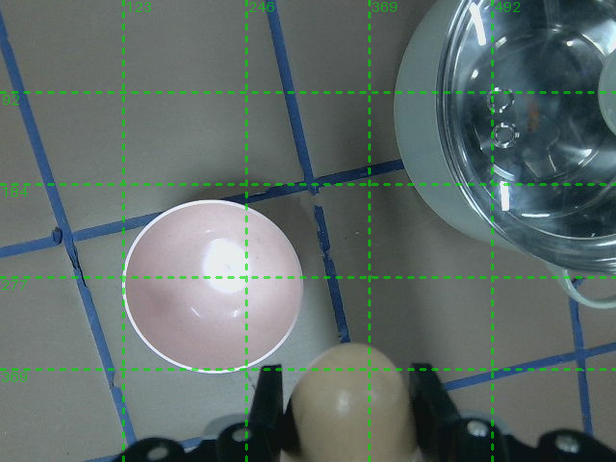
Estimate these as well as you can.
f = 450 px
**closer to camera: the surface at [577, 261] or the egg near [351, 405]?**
The egg near [351, 405] is closer to the camera.

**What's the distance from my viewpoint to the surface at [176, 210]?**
0.36m.

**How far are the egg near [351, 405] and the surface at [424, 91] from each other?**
Roughly 0.24m in a straight line.

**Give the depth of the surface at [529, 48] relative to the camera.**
That's 0.37m.

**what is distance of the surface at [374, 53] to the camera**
Estimated at 0.41m.

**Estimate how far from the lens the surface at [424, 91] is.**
Its depth is about 0.31m.

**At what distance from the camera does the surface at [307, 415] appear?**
0.14m.

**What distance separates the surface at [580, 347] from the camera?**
I'd say 0.47m.

